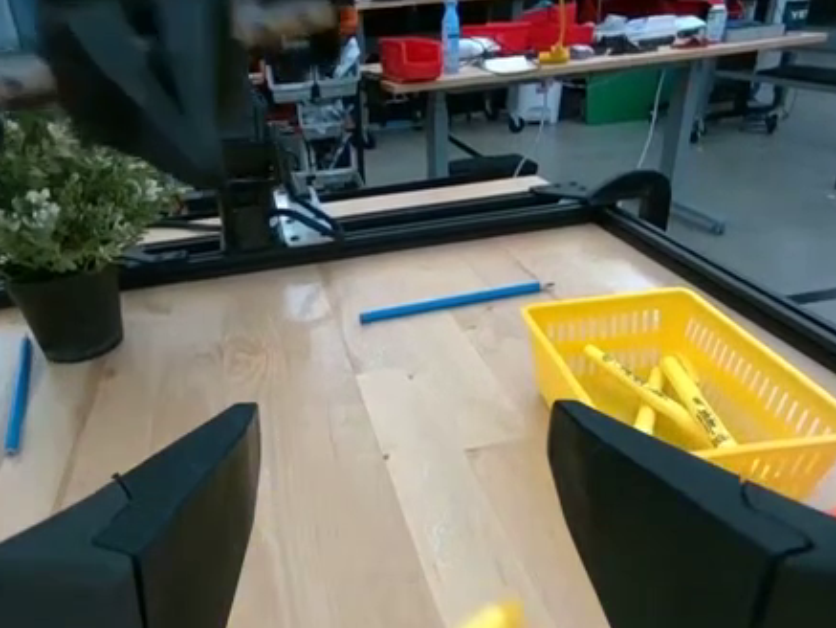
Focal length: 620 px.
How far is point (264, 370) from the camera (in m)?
0.462
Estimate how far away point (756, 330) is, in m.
0.450
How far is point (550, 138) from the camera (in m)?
4.356
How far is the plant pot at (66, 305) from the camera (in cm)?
45.0
